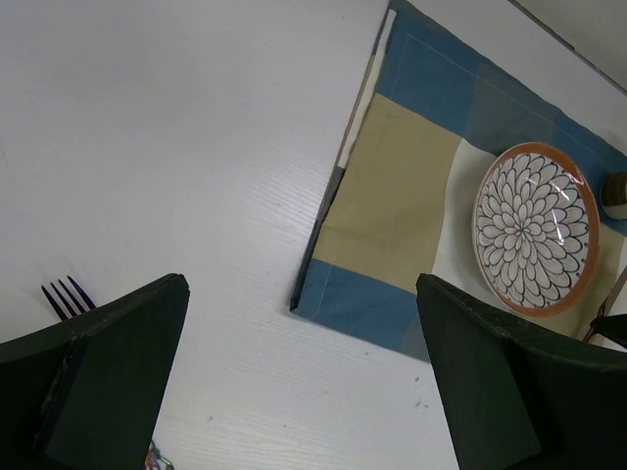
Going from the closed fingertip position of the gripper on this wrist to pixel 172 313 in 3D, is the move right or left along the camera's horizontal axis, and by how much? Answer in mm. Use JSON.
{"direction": "left", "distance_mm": 45}

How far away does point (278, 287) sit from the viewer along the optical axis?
0.367 meters

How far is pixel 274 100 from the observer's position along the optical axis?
37.3 centimetres

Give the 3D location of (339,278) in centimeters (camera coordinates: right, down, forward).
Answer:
(2.3, 3.7, 37.7)

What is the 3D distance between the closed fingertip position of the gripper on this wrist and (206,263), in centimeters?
21.6

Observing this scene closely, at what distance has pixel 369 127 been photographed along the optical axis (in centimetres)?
40.6

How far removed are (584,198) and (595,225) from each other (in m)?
0.037

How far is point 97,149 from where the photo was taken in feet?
1.043

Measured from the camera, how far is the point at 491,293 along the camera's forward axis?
0.451 meters

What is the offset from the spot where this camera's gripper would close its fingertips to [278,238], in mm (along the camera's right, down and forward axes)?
(-30, -18, 220)

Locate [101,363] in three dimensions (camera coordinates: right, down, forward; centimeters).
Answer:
(-5.1, 2.9, 9.0)

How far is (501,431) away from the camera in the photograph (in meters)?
0.085

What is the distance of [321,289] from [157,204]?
0.167 meters

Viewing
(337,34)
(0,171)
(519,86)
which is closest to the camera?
(0,171)

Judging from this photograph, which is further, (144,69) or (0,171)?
(144,69)

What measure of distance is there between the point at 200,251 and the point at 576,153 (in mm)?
507

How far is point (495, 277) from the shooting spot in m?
0.443

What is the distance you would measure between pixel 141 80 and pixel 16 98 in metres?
0.094

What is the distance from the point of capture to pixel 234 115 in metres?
0.359

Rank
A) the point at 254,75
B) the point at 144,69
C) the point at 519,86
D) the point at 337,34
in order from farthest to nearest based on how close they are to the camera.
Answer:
1. the point at 519,86
2. the point at 337,34
3. the point at 254,75
4. the point at 144,69

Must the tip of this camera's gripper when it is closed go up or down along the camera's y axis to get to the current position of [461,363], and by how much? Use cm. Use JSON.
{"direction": "down", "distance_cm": 1.8}

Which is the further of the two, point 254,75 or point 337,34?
point 337,34

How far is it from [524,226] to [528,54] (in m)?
0.230

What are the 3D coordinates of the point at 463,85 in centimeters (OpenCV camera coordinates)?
(17.6, -18.5, 45.4)

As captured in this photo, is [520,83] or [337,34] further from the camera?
[520,83]

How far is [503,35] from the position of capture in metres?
0.483

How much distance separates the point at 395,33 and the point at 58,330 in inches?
17.48
